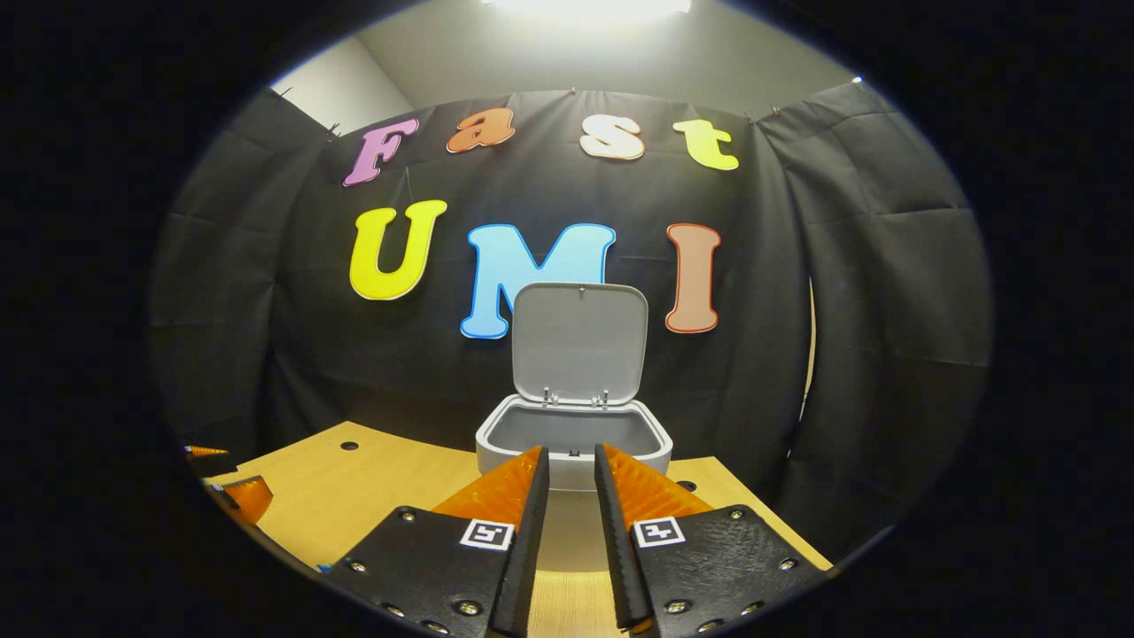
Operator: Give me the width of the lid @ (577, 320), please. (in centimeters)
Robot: 19.0
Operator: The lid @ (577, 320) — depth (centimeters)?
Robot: 38.7
